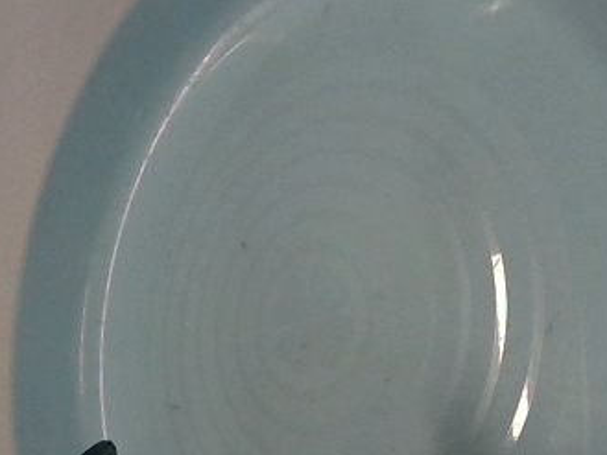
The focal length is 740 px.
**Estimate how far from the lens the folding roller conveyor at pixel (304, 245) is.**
not in the image

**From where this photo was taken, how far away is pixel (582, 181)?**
about 0.112m

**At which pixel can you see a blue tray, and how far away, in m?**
(408, 277), 0.131m

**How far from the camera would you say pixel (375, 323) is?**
about 0.135m

